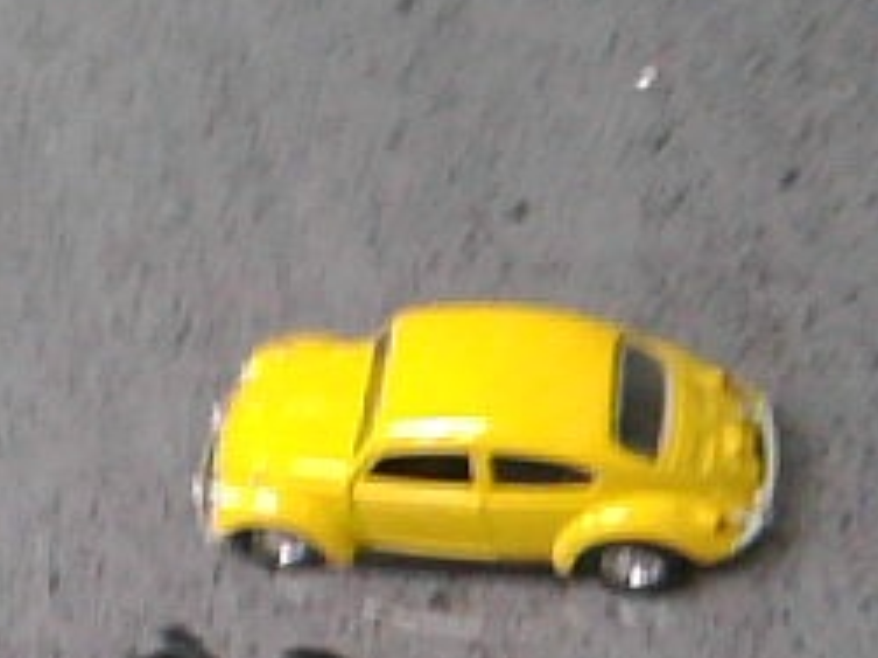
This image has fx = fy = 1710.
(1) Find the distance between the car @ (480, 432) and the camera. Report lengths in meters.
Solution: The car @ (480, 432) sits about 0.314 m away.
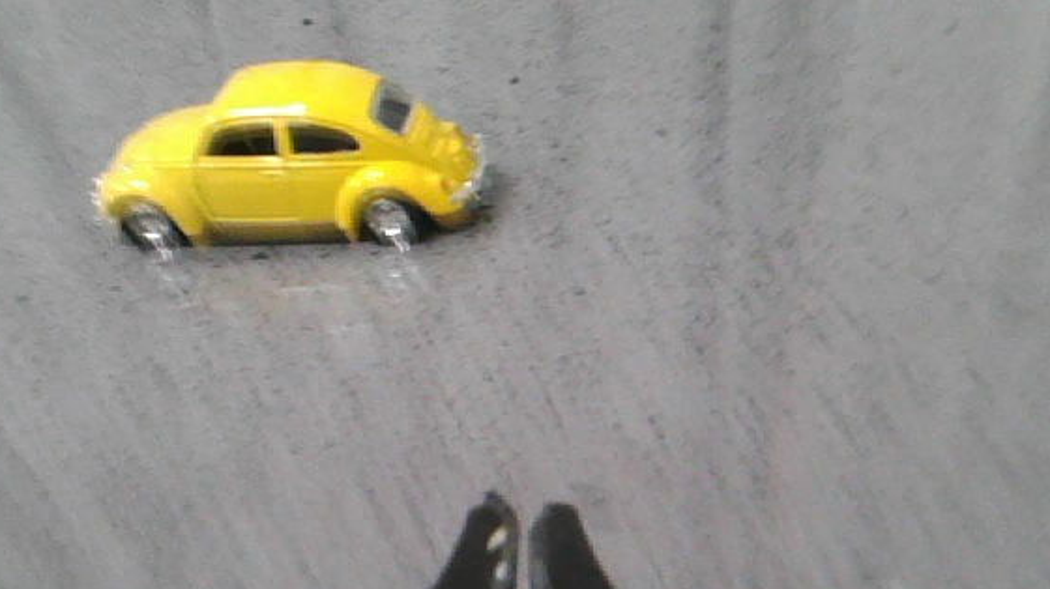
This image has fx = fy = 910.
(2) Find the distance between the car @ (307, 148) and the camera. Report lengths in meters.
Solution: The car @ (307, 148) sits about 0.254 m away.
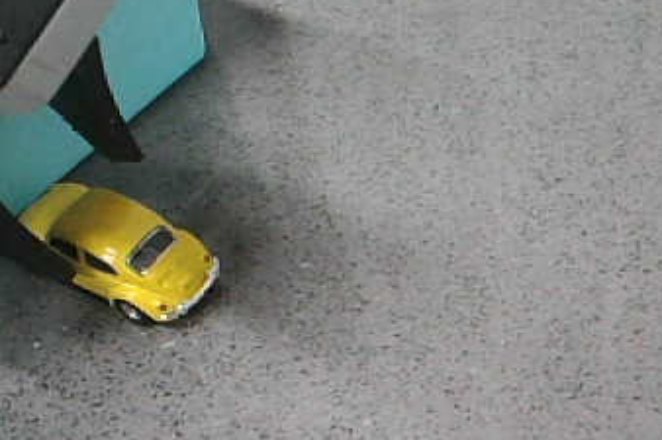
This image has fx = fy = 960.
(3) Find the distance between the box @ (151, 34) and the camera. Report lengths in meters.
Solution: The box @ (151, 34) sits about 0.525 m away.
